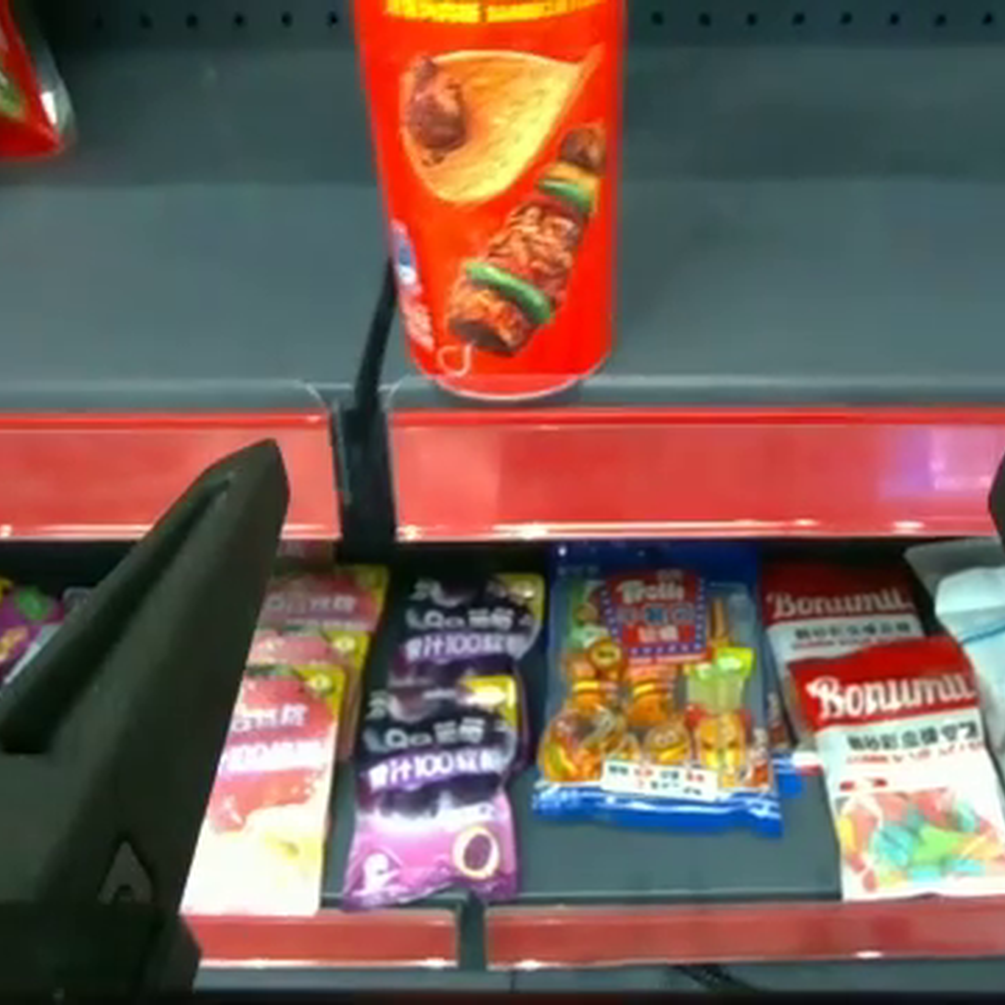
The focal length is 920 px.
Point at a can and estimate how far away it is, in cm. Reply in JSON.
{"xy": [487, 71], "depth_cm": 21.1}
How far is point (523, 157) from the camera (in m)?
0.23
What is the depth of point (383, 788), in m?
0.61
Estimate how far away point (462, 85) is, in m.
0.21
